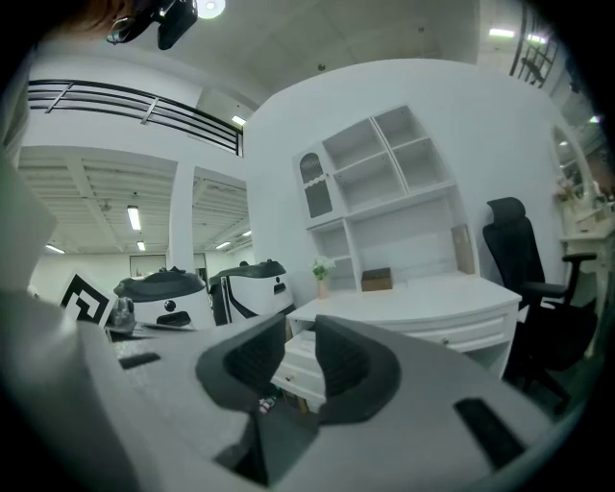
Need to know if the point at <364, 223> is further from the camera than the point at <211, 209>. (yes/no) no
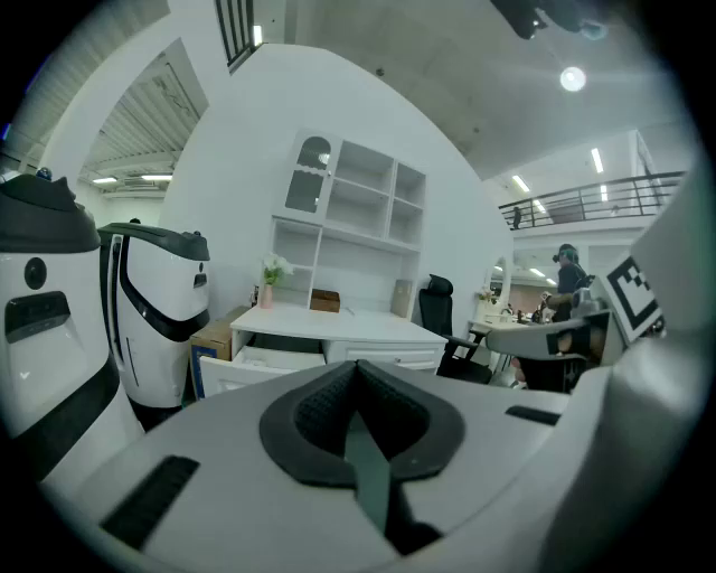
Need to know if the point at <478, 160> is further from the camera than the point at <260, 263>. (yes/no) yes
